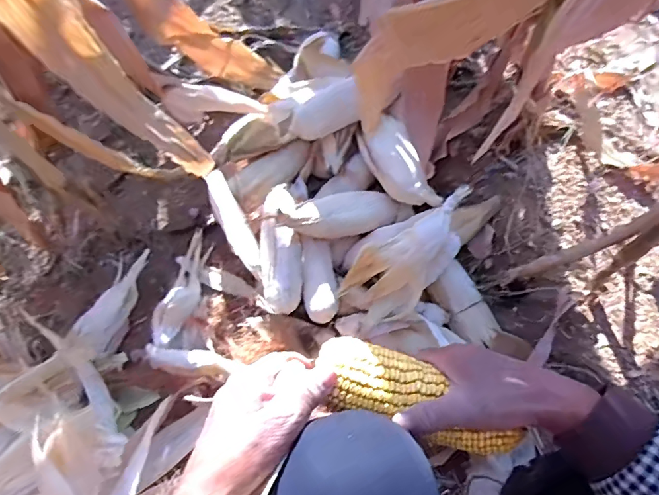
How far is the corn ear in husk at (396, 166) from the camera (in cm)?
78.9
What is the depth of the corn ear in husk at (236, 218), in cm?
76.2
